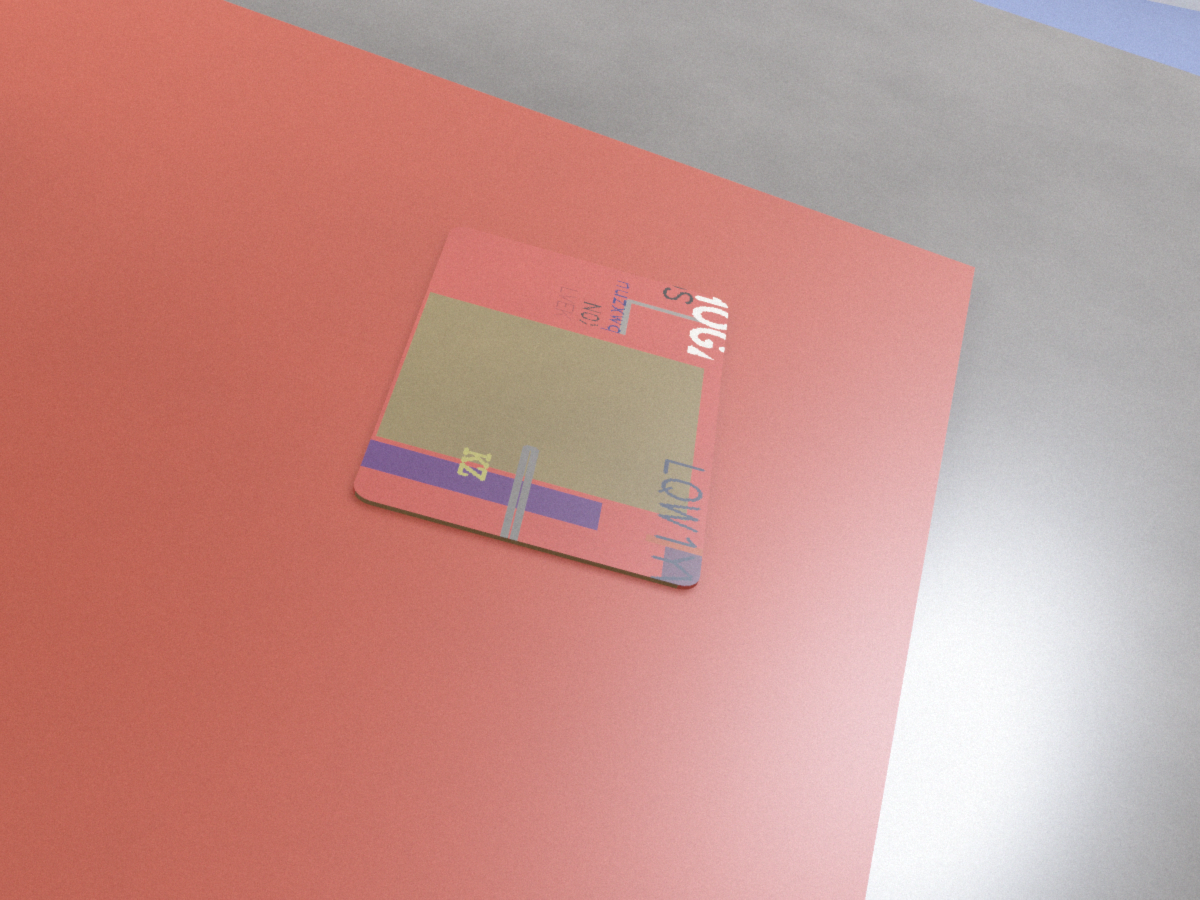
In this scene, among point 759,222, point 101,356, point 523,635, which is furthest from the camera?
point 759,222

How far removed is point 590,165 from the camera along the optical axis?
14.66 inches

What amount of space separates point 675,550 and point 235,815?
87 mm

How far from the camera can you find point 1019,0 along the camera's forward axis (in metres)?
3.313

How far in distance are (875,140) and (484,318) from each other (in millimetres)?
147

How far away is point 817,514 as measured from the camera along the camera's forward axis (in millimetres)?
296

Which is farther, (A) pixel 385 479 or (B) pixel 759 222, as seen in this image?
(B) pixel 759 222

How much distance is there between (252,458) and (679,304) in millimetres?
97

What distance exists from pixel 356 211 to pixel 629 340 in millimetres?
58

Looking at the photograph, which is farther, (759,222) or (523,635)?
(759,222)

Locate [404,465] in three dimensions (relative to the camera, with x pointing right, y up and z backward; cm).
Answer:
(-3.0, -0.2, -27.7)

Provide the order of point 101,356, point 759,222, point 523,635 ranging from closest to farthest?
point 523,635
point 101,356
point 759,222

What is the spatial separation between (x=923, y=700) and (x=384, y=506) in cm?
8.5

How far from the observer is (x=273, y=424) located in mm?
278

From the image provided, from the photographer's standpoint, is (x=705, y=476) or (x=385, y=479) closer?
(x=385, y=479)

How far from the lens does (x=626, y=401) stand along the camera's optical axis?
0.306 metres

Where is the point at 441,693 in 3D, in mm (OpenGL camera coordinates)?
(-21, -33, -242)

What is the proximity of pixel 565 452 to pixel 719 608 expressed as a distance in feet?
0.126

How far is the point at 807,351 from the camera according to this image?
33.6cm

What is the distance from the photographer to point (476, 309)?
0.317m

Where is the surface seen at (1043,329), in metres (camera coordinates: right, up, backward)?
(0.091, 0.025, -0.371)

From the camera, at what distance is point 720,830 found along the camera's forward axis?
9.25 inches

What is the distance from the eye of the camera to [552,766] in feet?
0.776
